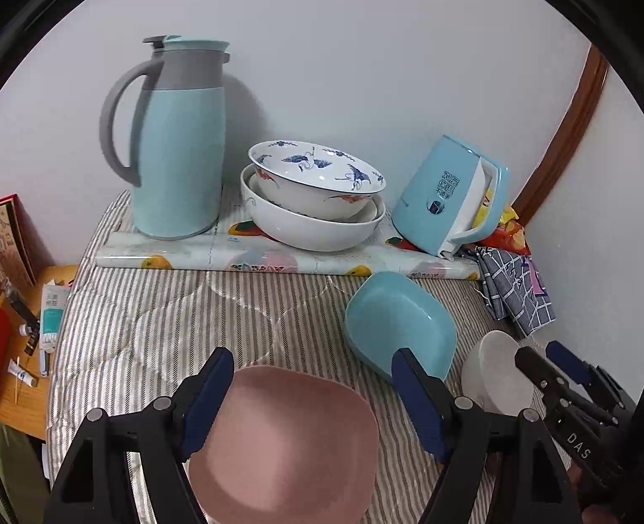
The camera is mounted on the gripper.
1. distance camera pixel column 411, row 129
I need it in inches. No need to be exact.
16
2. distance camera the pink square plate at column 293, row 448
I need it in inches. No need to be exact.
7
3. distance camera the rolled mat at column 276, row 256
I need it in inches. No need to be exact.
11
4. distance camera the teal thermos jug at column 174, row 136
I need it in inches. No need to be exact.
8
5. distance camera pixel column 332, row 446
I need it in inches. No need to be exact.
7
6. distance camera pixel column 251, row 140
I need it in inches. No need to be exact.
14
